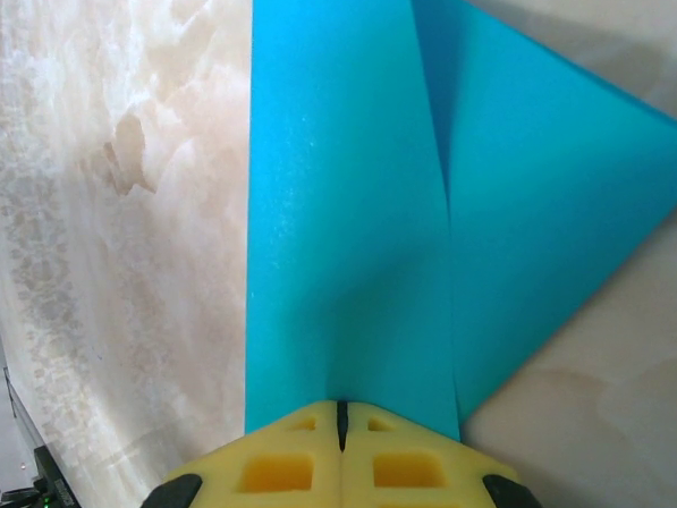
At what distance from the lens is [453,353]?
0.245ft

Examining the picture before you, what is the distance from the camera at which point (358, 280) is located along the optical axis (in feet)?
0.279

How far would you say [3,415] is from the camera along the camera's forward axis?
62.3cm

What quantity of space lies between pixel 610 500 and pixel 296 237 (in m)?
0.068

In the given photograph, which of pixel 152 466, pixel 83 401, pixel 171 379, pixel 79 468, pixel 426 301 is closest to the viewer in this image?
pixel 426 301

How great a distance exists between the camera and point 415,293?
0.255ft

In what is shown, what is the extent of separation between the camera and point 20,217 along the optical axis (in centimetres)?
32.9

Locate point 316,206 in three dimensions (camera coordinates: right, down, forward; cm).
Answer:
(-0.4, -0.9, 8.8)

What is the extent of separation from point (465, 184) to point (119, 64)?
13.5cm

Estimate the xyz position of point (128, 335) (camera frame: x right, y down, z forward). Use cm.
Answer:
(-9.2, 3.6, 19.5)

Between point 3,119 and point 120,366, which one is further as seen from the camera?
point 3,119

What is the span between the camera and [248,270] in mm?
106

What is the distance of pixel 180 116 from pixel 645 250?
0.380ft

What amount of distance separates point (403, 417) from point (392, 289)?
24 mm

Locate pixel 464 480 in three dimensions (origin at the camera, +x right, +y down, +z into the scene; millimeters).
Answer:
(18, 32, 61)

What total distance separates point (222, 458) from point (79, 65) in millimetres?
174

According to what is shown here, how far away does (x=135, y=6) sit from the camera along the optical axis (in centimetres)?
13.4

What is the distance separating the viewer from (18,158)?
0.297m

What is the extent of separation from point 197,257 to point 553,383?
0.103 meters

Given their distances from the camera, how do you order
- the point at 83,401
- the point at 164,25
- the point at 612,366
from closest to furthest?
the point at 612,366, the point at 164,25, the point at 83,401

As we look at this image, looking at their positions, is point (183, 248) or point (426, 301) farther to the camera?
point (183, 248)

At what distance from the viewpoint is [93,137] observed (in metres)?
0.181

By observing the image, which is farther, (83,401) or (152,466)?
(83,401)
